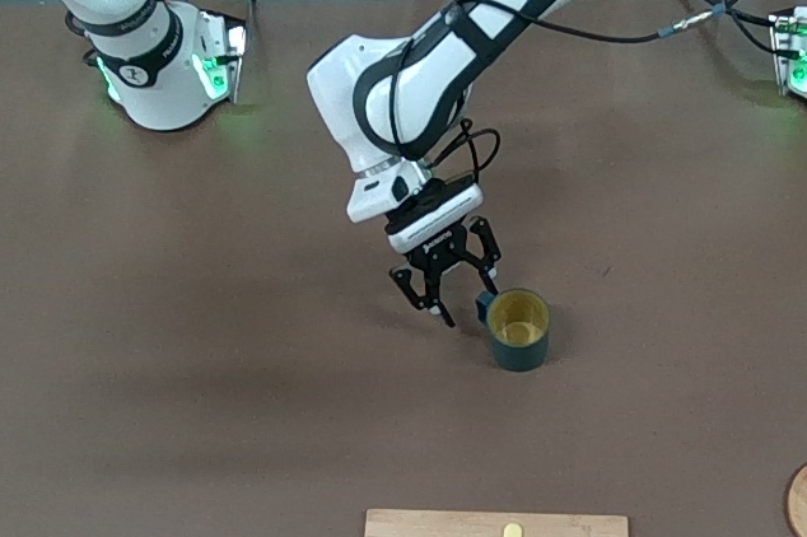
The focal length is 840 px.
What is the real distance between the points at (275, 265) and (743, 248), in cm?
67.4
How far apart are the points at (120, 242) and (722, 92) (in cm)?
93.9
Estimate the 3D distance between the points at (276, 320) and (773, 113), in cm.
80.9
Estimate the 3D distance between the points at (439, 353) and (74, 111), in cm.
70.5
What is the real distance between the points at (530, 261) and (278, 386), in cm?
39.3
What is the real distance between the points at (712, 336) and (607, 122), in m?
0.378
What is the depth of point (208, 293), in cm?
119.6
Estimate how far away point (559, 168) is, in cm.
124.4
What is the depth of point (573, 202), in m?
1.234
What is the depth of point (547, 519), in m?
1.057
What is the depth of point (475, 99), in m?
1.292
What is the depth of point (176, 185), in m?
1.259
